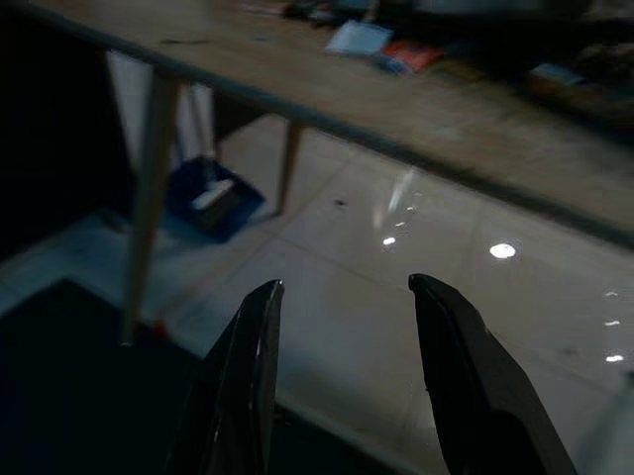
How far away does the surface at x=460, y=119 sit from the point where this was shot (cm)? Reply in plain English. The surface at x=460, y=119 appears at a camera distance of 34 cm.
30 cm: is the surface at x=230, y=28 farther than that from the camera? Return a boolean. true
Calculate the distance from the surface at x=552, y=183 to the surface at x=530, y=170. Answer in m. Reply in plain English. Measured point to point, the surface at x=552, y=183 and the surface at x=530, y=170 are 0.02 m apart.
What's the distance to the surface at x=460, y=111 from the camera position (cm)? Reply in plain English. The surface at x=460, y=111 lies at roughly 36 cm from the camera.
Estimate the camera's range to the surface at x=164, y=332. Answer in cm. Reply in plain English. The camera is separated from the surface at x=164, y=332 by 98 cm.
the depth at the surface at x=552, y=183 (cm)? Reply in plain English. The camera is separated from the surface at x=552, y=183 by 28 cm.
